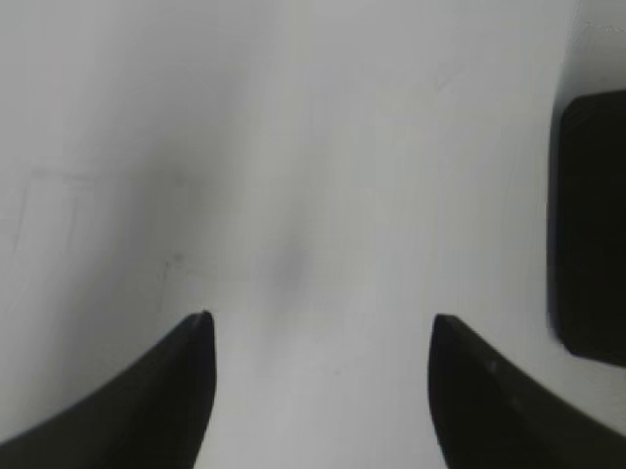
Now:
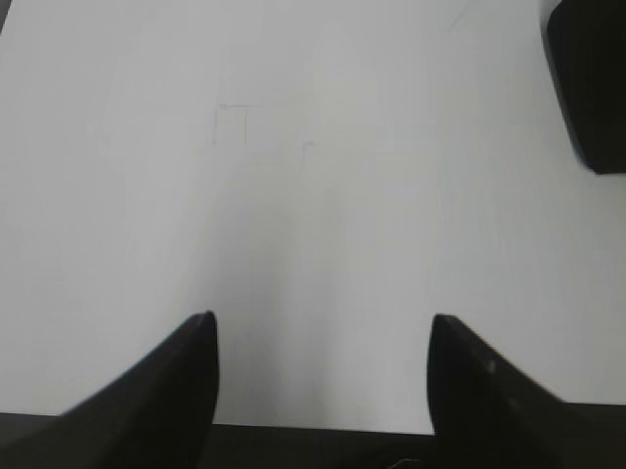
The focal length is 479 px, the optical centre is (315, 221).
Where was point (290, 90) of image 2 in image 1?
[118, 127]
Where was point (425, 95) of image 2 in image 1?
[342, 161]
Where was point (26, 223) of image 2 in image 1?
out of view
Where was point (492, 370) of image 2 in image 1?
on the gripper
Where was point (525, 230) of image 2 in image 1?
hidden
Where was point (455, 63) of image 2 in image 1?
[398, 104]
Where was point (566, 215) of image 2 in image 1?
hidden
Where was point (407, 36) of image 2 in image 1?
[329, 38]
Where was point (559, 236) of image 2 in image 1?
hidden
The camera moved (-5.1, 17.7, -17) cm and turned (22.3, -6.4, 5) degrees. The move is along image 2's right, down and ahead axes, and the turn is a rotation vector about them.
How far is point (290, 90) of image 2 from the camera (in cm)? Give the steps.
In image 1: (118, 127)
Lens distortion: small
Corrected for the turn = (118, 127) rotated by (-22.3, 6.4, -5) degrees = (178, 331)
Shift in y = 331 - 90 = 241 px
Pixels from centre = 331 - 221 = 110 px
Depth = (focal length * move down - pixels from centre * move ahead) / shift = (479 * 17.7 - 110 * (-17)) / 241 = (8478.3 - (-1870)) / 241 = 10348.3 / 241 = 42.9 cm
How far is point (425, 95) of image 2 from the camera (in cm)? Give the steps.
In image 1: (342, 161)
Lens distortion: small
Corrected for the turn = (342, 161) rotated by (-22.3, 6.4, -5) degrees = (401, 346)
Shift in y = 346 - 95 = 251 px
Pixels from centre = 346 - 221 = 125 px
Depth = (focal length * move down - pixels from centre * move ahead) / shift = (479 * 17.7 - 125 * (-17)) / 251 = (8478.3 - (-2125)) / 251 = 10603.3 / 251 = 42.2 cm
